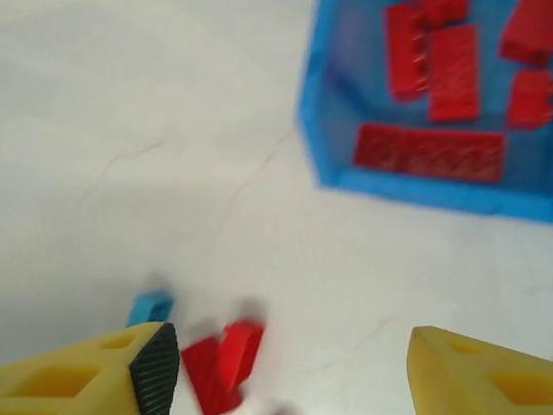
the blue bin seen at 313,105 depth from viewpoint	22.5cm
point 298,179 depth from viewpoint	34.6cm
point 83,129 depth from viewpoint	46.4cm
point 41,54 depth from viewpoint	50.8cm
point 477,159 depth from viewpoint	26.6cm
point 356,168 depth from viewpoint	29.7cm
